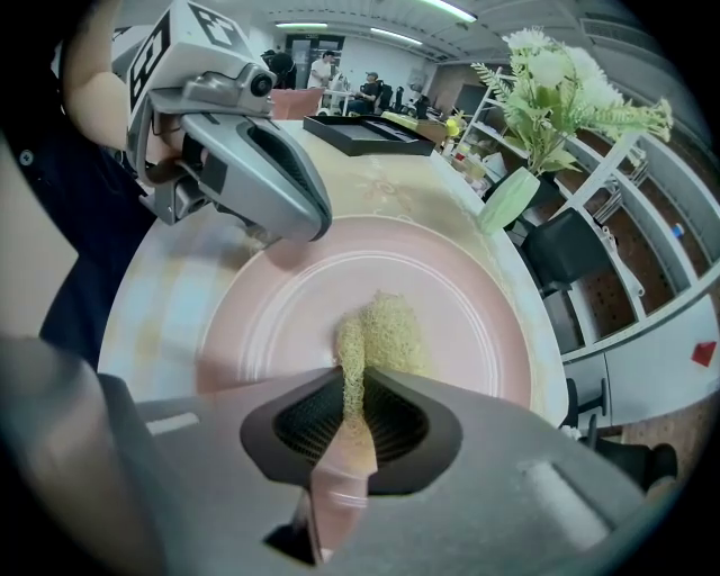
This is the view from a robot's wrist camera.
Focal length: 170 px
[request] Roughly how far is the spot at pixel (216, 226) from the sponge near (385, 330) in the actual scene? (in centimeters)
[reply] Roughly 20.0 cm.
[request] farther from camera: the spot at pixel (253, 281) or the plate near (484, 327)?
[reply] The plate near (484, 327).
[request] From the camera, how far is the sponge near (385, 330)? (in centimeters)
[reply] Roughly 12.1 cm.
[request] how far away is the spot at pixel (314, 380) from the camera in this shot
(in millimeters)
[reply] Roughly 86 mm.
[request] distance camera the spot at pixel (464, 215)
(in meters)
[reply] Roughly 0.265 m.
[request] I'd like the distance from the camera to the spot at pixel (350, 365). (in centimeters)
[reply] Roughly 10.5 cm.
